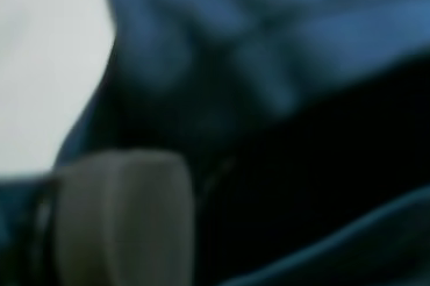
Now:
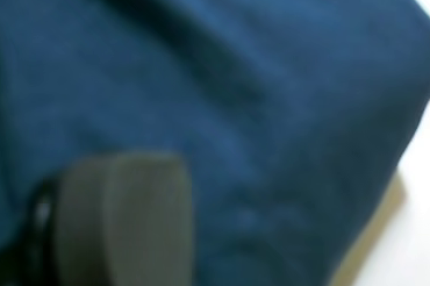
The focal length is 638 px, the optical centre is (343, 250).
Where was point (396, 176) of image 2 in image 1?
out of view
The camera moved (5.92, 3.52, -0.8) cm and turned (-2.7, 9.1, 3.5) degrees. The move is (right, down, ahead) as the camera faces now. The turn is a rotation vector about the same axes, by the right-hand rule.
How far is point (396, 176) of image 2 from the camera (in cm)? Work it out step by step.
Same point in image 1: out of view, so can't triangulate
Depth ≈ 22.8 cm
